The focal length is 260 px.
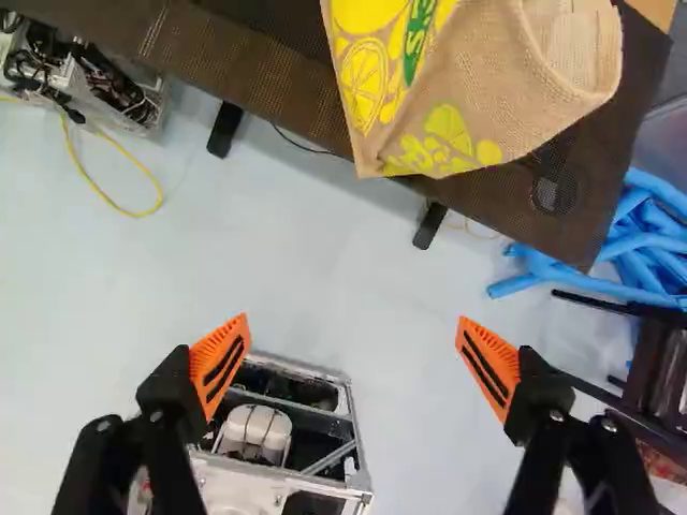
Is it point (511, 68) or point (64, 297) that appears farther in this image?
point (64, 297)

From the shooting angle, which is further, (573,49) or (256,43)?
(256,43)

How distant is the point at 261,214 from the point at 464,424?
4.267ft

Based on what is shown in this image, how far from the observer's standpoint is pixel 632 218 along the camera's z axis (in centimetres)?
106.7

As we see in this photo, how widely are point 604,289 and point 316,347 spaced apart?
1.200 m

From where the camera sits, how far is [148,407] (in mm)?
102

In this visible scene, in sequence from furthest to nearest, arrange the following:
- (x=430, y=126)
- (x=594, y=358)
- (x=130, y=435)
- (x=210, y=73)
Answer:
(x=594, y=358), (x=210, y=73), (x=430, y=126), (x=130, y=435)

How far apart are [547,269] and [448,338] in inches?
19.00

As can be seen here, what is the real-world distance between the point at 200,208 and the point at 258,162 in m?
0.286

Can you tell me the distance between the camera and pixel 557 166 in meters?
0.451

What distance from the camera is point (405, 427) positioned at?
45.26 inches

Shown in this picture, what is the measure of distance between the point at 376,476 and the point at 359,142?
1.379 meters

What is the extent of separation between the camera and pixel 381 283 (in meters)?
1.097

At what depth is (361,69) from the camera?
32.4 centimetres

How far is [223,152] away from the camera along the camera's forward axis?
38.10 inches

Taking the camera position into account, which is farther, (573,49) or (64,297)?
(64,297)

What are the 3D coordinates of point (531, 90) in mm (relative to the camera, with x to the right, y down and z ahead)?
(100, -98, 139)

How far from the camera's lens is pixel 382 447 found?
45.07 inches

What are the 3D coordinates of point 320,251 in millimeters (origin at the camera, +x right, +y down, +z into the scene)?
(-132, -64, 1057)

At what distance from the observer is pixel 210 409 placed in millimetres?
130

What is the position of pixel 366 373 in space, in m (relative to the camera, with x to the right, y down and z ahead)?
(0.061, 0.466, 1.115)

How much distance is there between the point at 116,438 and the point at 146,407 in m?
0.016

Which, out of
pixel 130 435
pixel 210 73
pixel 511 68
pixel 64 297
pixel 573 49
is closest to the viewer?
pixel 130 435
